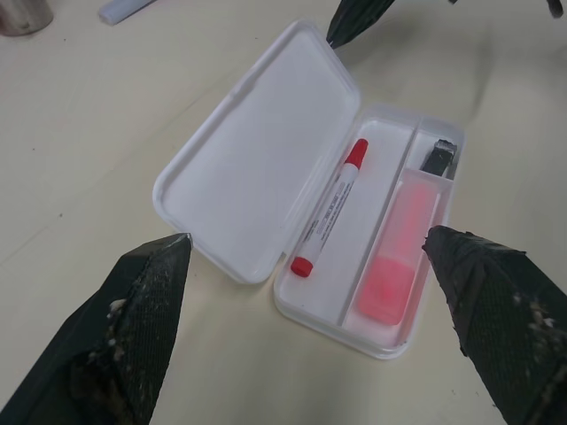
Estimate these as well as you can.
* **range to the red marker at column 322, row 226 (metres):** 0.23
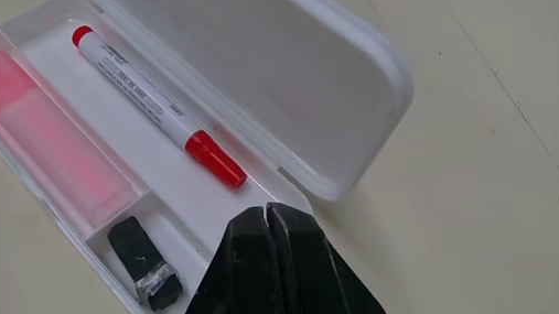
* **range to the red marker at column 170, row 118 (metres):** 0.22
